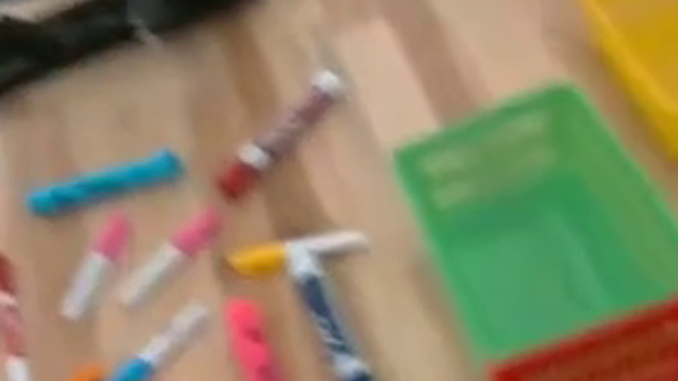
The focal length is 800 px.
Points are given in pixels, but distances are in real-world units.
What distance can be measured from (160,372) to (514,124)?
25.9 cm

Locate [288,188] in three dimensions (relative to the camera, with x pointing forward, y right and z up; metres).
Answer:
(0.552, -0.035, 0.001)

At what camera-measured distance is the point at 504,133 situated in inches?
18.77

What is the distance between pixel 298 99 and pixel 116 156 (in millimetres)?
154

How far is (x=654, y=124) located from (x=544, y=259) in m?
0.10

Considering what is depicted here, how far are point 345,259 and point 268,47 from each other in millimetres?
233

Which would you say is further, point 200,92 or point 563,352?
point 200,92

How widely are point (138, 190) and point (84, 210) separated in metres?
0.04

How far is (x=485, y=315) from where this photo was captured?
0.45 m

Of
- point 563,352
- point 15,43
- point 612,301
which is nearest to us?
point 563,352

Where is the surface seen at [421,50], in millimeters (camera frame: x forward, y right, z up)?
(606, 60, 101)

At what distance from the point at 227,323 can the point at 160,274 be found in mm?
69

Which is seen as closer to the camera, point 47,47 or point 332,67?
point 332,67

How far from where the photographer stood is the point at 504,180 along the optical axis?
493 mm

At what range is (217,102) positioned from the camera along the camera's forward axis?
2.082ft

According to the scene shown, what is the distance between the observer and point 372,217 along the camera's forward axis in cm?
51.5

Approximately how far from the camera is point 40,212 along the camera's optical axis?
0.60 meters

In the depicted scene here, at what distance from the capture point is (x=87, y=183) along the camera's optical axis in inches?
23.35

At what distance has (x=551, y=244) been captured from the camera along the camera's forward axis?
1.520 feet

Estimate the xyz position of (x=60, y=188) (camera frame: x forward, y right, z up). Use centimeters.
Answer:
(59.6, -20.8, 0.1)

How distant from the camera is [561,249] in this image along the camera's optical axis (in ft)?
1.51

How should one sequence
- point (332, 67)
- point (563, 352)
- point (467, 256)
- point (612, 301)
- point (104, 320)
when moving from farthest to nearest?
point (332, 67) > point (104, 320) > point (467, 256) > point (612, 301) > point (563, 352)

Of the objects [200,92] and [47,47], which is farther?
[47,47]
